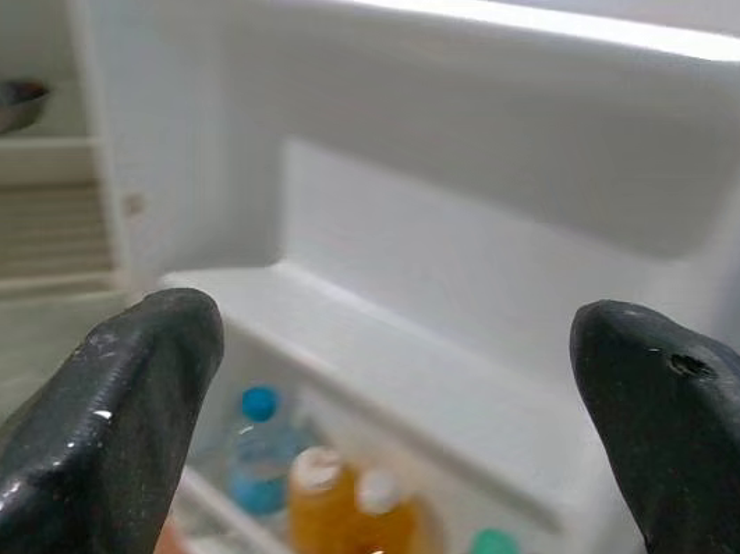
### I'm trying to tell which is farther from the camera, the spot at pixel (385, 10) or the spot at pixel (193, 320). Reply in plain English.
Farther: the spot at pixel (385, 10)

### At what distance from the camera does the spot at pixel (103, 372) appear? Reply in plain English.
About 6.5 cm.

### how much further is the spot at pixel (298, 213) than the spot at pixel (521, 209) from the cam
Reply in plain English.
Just about 10.9 cm.

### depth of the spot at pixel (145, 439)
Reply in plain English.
Around 6.8 cm.

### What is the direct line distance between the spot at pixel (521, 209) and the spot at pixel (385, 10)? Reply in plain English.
Somewhere around 12.1 cm.

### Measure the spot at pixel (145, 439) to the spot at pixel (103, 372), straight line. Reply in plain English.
The distance is about 1.0 cm.

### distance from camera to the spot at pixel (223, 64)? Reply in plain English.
It's 37.3 cm away.

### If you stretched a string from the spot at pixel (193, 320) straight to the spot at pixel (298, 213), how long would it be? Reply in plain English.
It's about 31.6 cm.

